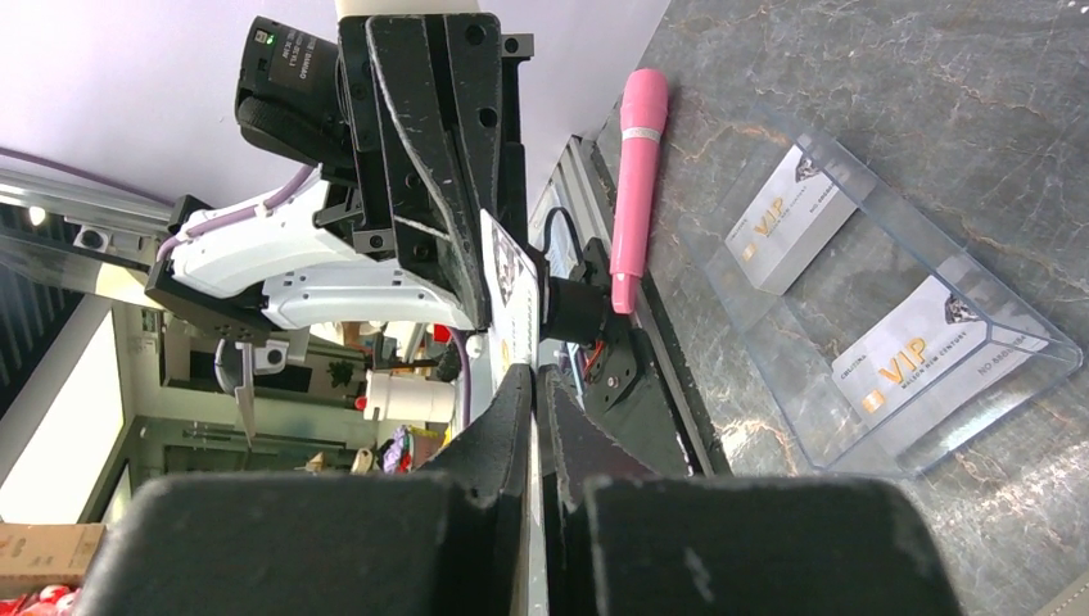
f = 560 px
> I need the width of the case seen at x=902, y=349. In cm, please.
13.3
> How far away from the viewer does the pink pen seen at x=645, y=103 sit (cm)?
52.8
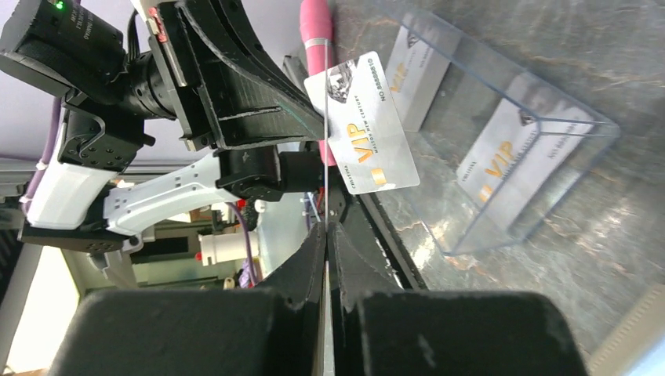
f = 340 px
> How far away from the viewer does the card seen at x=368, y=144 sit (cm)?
21.8
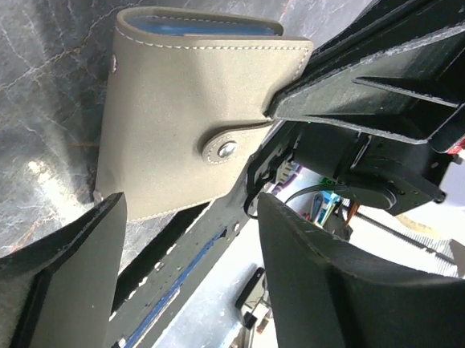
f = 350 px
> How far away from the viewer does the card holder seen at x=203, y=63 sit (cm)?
12.0
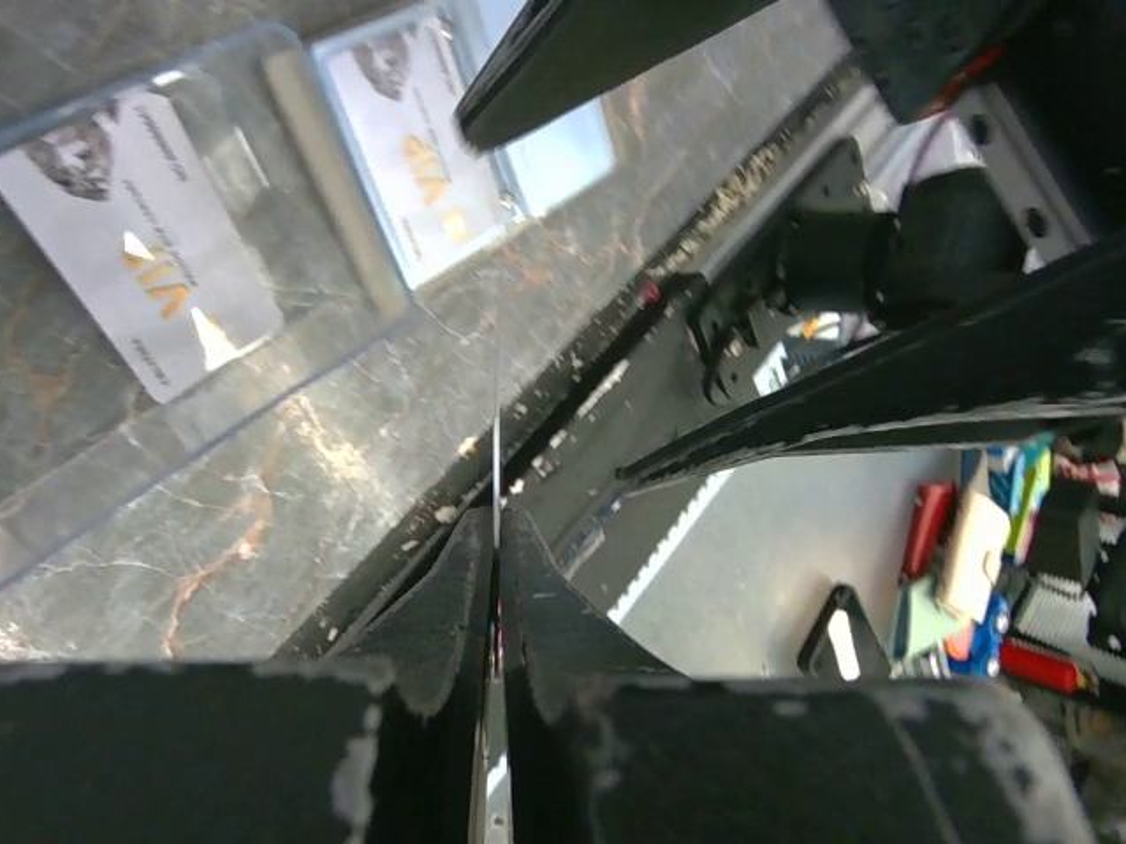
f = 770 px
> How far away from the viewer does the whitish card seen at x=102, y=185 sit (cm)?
24.0
